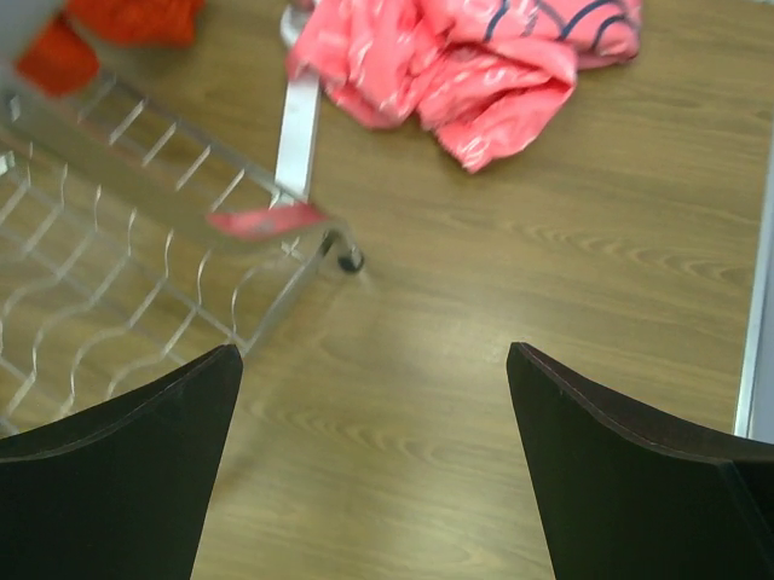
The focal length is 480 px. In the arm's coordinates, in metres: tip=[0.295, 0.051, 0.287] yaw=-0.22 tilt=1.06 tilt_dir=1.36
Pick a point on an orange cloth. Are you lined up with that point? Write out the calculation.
Orange cloth: pixel (61, 63)
Going straight down, the gripper lands at: (388, 374)
Gap right in the image ~ -0.239 m
Gap up in the image ~ 0.225 m
Image right, in the arm's axes = (cos(yaw), sin(yaw)) = (cos(-0.22), sin(-0.22)) = (0.976, -0.218)
Image up, in the arm's axes = (-sin(yaw), cos(yaw)) = (0.218, 0.976)
Move = gap right * image right + gap up * image up = -0.239 * (0.976, -0.218) + 0.225 * (0.218, 0.976) = (-0.184, 0.272) m
New position = tip + move = (0.295, 0.051) + (-0.184, 0.272) = (0.111, 0.323) m
Length of the move = sqrt((-0.184)**2 + 0.272**2) = 0.328 m
Lined up (within 0.02 m)? 0.328 >= 0.02, so no
